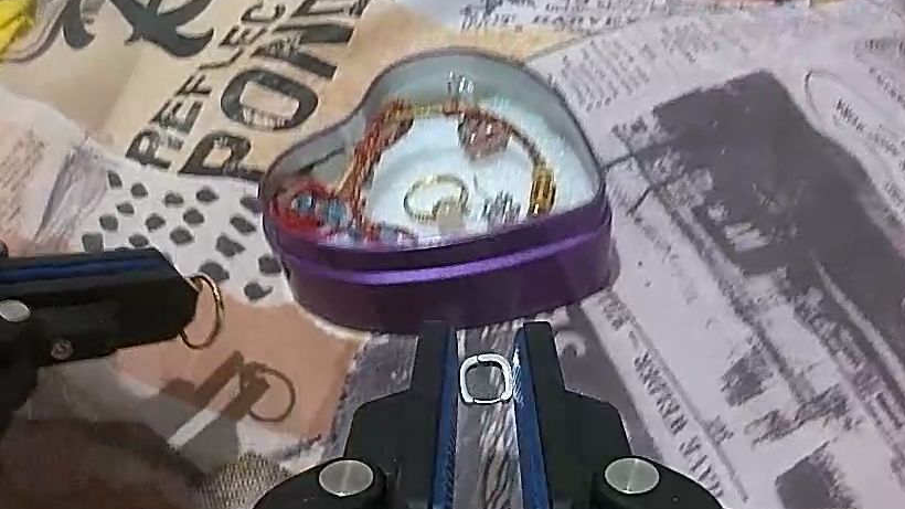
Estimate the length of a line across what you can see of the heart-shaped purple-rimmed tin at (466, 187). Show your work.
Physical size ≈ 9.5 cm
Endpoints: (271, 242), (592, 152)
Apparent size = √((592 − 271)² + (242 − 152)²) = 333 px
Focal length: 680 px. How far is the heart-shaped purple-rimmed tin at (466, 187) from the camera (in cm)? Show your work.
Distance from the camera = focal length × physical size / apparent size = 680 × 9.5 / 333 = 19.4 cm
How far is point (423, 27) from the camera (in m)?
0.30
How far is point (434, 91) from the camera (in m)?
0.23
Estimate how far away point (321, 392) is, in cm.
18.1
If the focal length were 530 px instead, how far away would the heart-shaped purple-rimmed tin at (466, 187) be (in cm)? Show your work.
Distance from the camera = focal length × physical size / apparent size = 530 × 9.5 / 333 = 15.1 cm
